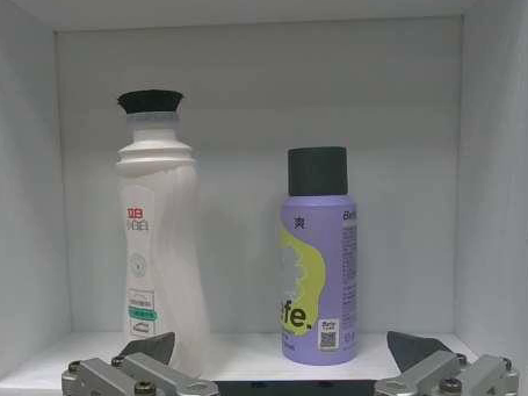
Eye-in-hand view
Grasp planning: width of the purple bottle? In centimetres, please. A rough figure will do. Just the number. Answer: 4
The purple bottle — how long is it? In centimetres, please. A rough figure will do. Just the number. Answer: 12
What distance separates the purple bottle from the camera? In centimetres, please. A rough figure will do. Just the number. Answer: 25
